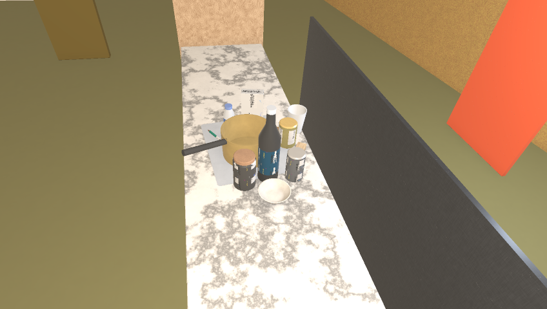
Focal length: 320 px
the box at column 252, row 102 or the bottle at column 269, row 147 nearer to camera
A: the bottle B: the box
A: the bottle
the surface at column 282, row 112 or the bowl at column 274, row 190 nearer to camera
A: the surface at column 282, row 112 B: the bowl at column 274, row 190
B: the bowl at column 274, row 190
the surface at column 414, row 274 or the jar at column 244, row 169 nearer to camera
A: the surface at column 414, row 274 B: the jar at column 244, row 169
B: the jar at column 244, row 169
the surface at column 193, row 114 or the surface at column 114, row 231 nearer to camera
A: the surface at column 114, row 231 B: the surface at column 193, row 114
B: the surface at column 193, row 114
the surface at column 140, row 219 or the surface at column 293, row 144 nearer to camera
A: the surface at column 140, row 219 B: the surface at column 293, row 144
B: the surface at column 293, row 144
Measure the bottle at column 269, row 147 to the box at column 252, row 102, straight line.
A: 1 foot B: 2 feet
A: 1 foot
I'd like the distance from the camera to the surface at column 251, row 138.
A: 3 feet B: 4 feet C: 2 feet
B: 4 feet
